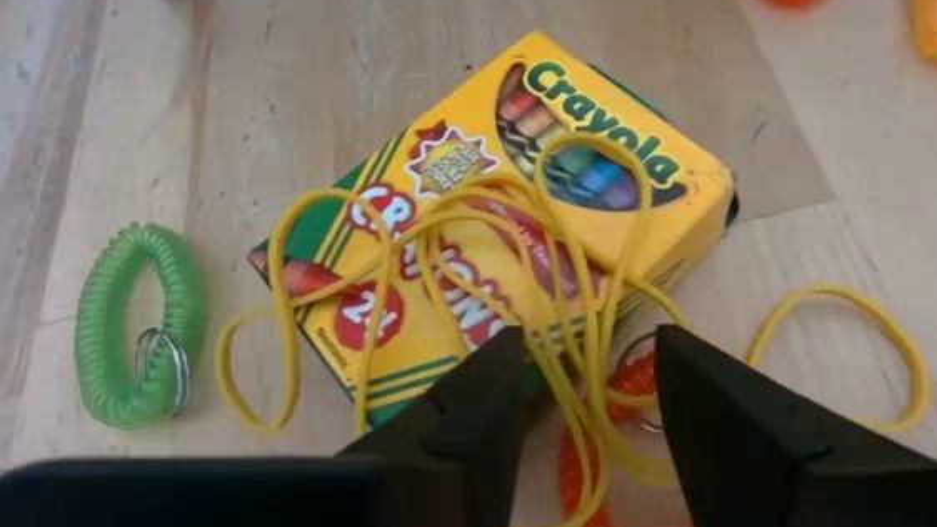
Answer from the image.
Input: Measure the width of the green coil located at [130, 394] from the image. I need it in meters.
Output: 0.037 m.
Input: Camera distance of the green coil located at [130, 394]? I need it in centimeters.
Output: 14.0 cm.
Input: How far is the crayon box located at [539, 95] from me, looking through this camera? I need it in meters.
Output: 0.144 m.
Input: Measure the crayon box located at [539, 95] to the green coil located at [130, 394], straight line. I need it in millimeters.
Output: 135 mm.
